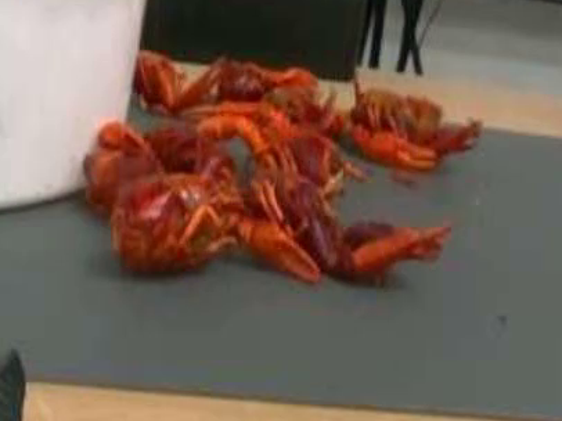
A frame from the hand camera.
Depth-wise, the point at (558, 189) exceeds the point at (110, 310) by 22 centimeters.
The camera's distance to the point at (493, 61) comes out to 305 centimeters.
The camera is separated from the point at (258, 147) by 37 centimeters.
Of the point at (259, 32) and the point at (460, 335), the camera is farther from the point at (259, 32).
The camera sees the point at (523, 49) at a depth of 306 centimeters.
The segment joining the point at (110, 310) and the point at (493, 61) has a length of 302 centimeters.
